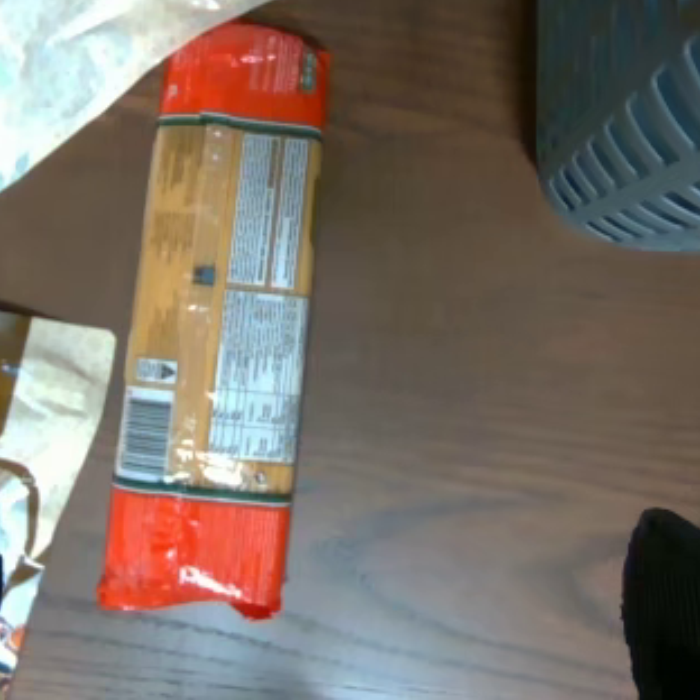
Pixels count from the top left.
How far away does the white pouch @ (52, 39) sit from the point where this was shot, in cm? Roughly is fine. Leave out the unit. 37
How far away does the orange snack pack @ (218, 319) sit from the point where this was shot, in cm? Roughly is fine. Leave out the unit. 35
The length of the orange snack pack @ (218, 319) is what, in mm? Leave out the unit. 280
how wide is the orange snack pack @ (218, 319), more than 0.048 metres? Yep
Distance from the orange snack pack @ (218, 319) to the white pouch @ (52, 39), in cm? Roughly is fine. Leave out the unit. 17
